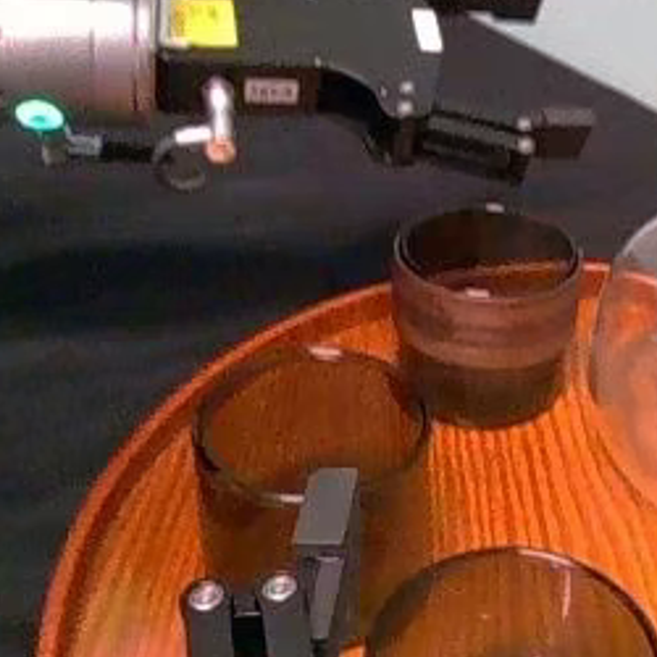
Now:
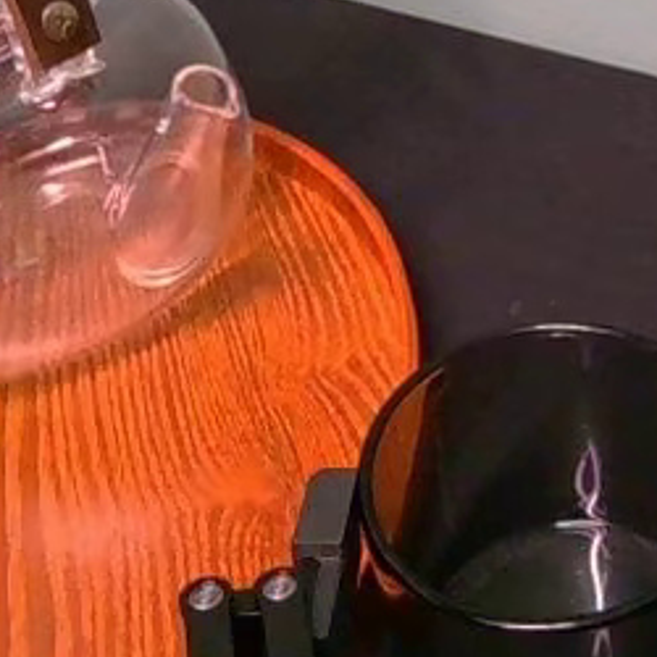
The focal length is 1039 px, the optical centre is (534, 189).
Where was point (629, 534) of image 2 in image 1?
out of view
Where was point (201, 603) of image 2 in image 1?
on the gripper
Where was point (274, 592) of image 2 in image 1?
on the gripper
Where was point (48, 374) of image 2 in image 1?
out of view
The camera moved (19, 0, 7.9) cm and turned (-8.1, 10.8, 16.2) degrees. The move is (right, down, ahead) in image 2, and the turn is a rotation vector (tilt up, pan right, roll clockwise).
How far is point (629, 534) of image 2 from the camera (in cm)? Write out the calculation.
In image 1: out of view, so can't triangulate
Depth by eye ≈ 21.7 cm
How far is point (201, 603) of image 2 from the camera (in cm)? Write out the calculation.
In image 1: it moves with the camera, so can't triangulate
Depth by eye ≈ 14.7 cm
